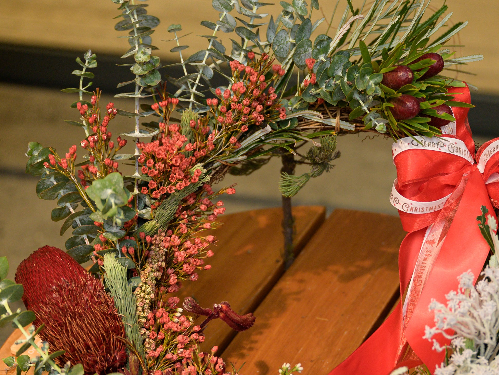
I'd like the distance from the camera to the red satin ribbon bow. Measure in mm.
983 millimeters

Depth estimate for the dried banksia cone at pixel (72, 310), please. Measure in mm.
925 millimeters

